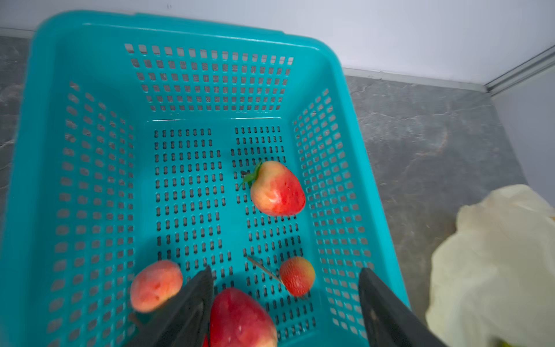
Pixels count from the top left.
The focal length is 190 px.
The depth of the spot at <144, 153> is twenty-three centimetres.
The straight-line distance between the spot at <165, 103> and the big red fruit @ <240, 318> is twenty-three centimetres.
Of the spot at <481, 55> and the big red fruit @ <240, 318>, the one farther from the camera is the spot at <481, 55>.
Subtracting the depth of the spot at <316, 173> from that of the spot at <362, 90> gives thirteen centimetres.
